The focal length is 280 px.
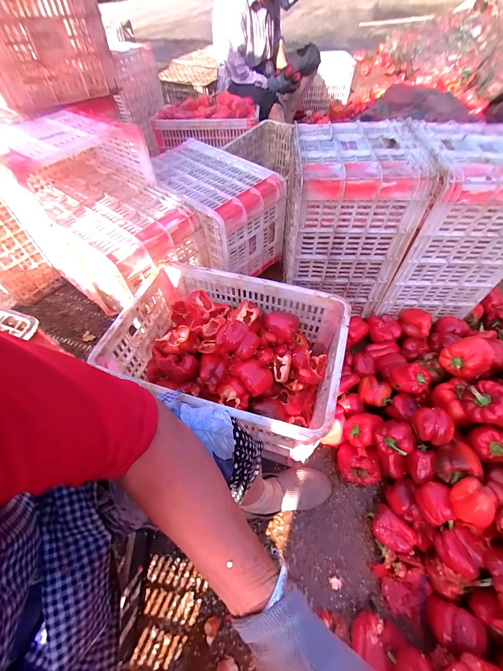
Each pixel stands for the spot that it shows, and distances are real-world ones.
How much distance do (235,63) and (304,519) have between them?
75.82 inches

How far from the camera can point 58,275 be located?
1098 millimetres

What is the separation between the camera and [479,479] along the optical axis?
55.6 cm

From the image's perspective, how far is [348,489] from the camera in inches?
27.77

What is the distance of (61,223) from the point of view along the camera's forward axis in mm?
792

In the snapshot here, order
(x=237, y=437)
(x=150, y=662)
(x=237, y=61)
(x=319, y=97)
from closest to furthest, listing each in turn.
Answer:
(x=237, y=437)
(x=150, y=662)
(x=237, y=61)
(x=319, y=97)

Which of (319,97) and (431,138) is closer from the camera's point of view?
(431,138)

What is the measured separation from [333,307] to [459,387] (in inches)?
13.88

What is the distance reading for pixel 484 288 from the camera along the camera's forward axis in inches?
32.17

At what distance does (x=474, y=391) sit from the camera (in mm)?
616

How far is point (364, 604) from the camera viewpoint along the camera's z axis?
590 mm

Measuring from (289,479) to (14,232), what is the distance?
45.24 inches

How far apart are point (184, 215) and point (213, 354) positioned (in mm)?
406

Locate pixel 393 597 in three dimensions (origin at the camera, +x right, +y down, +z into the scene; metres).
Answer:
(0.295, 0.543, 0.584)

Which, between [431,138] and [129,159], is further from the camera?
[129,159]

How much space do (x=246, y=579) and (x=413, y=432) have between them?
1.883 feet

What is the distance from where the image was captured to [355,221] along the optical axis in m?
0.680

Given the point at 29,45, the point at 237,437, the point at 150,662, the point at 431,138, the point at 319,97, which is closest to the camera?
the point at 237,437

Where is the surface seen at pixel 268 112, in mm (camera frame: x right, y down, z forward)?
(88, -1130, 1425)

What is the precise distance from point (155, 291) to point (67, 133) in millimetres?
491

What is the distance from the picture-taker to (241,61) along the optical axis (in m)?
1.378

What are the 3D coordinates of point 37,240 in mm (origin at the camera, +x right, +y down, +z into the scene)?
(-753, -334, 989)

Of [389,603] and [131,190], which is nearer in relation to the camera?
[389,603]
